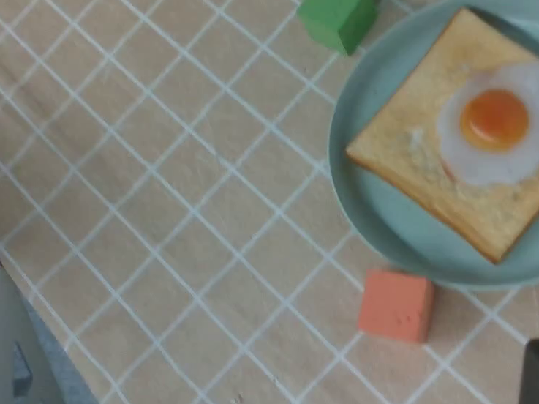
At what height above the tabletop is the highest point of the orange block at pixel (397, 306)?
It reaches 3.4 cm.
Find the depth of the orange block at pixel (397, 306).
I'd estimate 36.5 cm.
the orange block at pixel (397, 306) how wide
Best guess: 3.8 cm.
